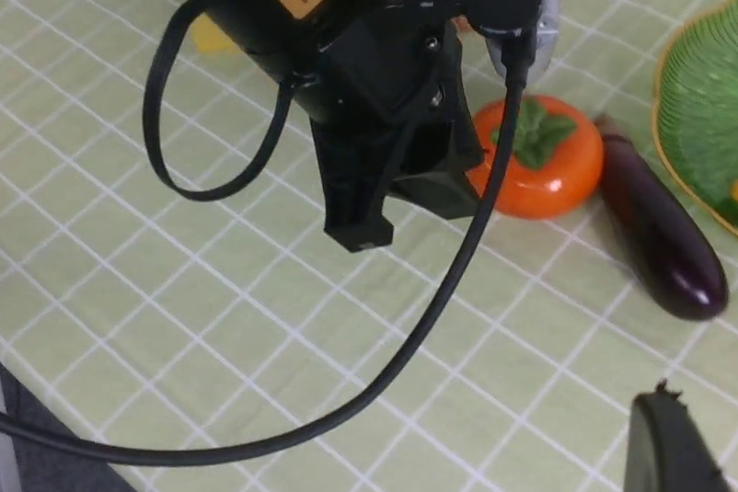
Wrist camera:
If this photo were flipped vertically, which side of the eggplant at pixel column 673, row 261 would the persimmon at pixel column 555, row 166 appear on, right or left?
Left
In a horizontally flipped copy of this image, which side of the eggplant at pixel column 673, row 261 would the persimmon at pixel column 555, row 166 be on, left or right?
Right
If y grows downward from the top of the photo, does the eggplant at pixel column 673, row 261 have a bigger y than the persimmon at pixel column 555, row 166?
Yes
